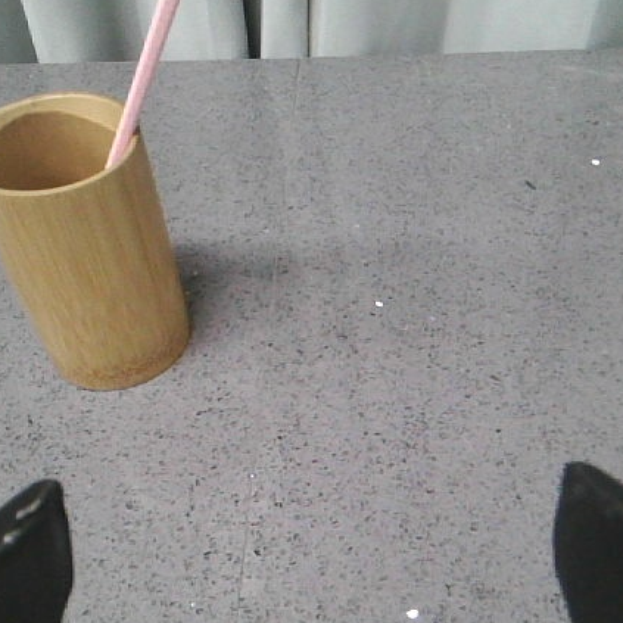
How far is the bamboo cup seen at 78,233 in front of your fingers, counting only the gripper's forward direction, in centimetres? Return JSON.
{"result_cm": 20.1}
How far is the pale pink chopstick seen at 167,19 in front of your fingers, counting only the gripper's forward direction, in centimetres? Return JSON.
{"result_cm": 20.5}
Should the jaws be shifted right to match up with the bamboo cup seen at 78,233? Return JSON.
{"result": false}
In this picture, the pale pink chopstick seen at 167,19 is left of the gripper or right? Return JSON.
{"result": "left"}
